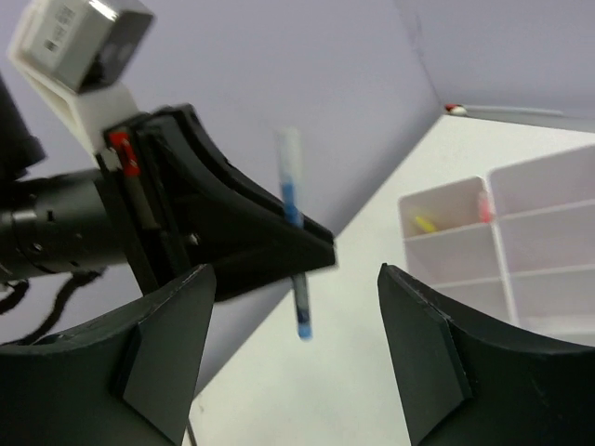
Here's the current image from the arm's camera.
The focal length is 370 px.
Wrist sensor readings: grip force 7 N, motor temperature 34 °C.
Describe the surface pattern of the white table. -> Plain, with no visible pattern
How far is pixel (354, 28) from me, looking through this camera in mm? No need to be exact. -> 569
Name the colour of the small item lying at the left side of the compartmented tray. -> The small item is yellow.
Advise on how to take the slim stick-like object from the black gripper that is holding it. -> Grip it securely near its free lower end before the other gripper lets go, then draw it away gently.
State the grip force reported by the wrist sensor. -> 7 N
